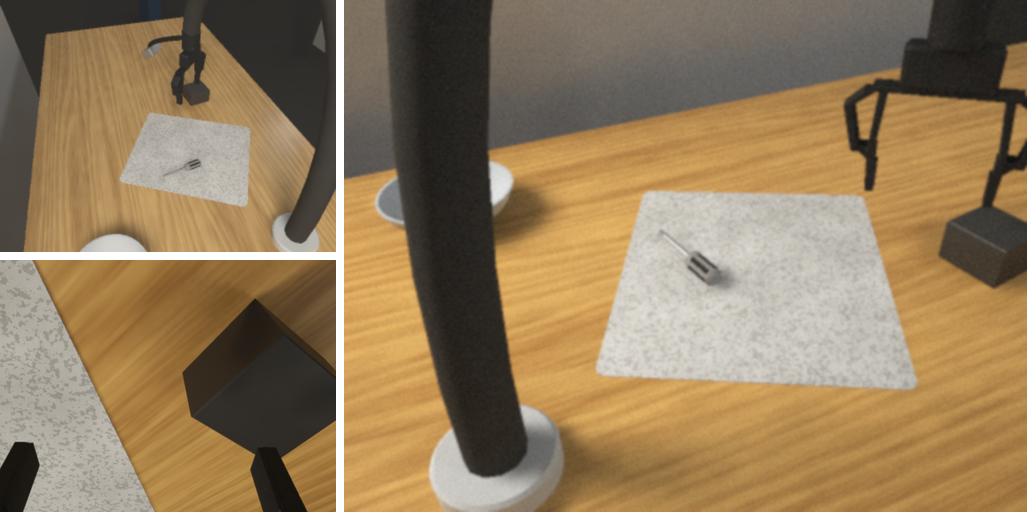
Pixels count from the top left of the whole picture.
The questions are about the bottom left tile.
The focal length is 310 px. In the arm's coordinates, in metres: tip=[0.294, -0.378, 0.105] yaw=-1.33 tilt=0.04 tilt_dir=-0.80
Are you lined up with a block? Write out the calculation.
Block: pixel (261, 384)
Where the gripper would land: (144, 372)
Gap right in the picture ≈ 0.058 m
Gap up in the picture ≈ 0.024 m (measured parallel to the ground, though from here the point appears below the landing spot)
Picture right, in the arm's axes = (cos(yaw), sin(yaw)) = (cos(-1.33), sin(-1.33)) = (0.238, -0.971)
Picture up, in the arm's axes = (-sin(yaw), cos(yaw)) = (0.971, 0.238)
Move = gap right * picture right + gap up * picture up = 0.058 * (0.238, -0.971) + 0.024 * (0.971, 0.238) = (0.037, -0.051) m
Target = tip + move = (0.294, -0.378) + (0.037, -0.051) = (0.331, -0.429) m
Length of the move = sqrt(0.037^2 + (-0.051)^2) = 0.063 m
Lined up (within 0.02 m)? 0.063 >= 0.02, so no
